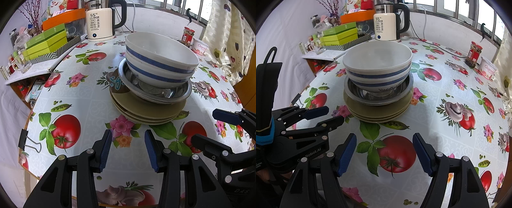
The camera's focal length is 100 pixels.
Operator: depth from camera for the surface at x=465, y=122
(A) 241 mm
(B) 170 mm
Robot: (B)
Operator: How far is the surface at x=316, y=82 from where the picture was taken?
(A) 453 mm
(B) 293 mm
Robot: (B)
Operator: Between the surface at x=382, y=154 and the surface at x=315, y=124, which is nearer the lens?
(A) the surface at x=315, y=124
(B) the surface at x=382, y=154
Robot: (B)
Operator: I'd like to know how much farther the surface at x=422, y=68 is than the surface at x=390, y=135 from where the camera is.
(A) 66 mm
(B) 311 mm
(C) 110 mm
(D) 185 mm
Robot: (C)
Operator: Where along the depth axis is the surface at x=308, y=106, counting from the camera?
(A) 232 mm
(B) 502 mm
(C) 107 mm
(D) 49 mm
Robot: (A)
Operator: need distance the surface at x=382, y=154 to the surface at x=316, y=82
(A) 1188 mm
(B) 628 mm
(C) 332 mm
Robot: (C)
